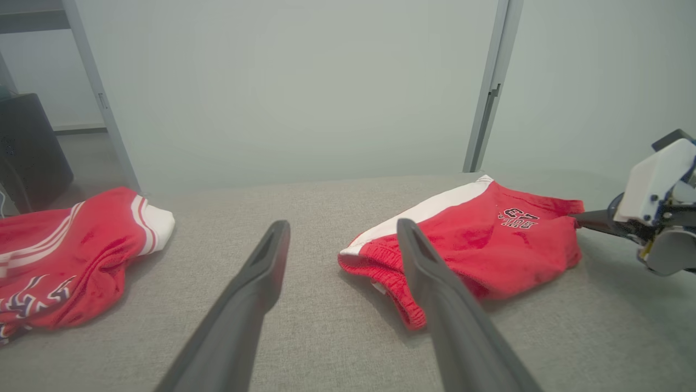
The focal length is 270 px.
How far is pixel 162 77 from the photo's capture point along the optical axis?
59.7 centimetres

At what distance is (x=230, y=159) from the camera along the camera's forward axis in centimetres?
70.6

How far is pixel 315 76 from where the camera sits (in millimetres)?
653

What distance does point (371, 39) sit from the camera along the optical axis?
2.101ft

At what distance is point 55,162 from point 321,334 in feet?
5.378

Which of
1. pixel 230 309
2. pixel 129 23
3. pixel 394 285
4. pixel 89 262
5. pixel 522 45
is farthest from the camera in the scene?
pixel 522 45

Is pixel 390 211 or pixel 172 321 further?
pixel 390 211

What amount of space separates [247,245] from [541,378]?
11.30 inches

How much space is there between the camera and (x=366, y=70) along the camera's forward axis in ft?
2.188

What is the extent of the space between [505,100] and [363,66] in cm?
42.2

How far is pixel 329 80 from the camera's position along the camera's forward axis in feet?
2.173

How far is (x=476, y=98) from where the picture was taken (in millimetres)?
749

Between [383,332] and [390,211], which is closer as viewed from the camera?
[383,332]

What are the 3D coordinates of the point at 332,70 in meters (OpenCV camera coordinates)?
(-0.037, -0.299, 0.654)

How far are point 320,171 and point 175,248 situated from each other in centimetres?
49.8

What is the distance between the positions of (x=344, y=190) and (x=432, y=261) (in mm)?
360

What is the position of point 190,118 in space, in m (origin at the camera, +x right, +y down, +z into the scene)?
(-0.377, -0.184, 0.644)

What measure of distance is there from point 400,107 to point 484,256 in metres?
0.577

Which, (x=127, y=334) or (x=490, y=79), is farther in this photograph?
(x=490, y=79)

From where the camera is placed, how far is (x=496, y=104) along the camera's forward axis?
76.5 centimetres

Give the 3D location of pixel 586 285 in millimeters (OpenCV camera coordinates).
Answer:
(235, 88, 254)

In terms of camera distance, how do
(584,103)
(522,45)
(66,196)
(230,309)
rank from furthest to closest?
(66,196), (584,103), (522,45), (230,309)

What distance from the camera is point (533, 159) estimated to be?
0.872m
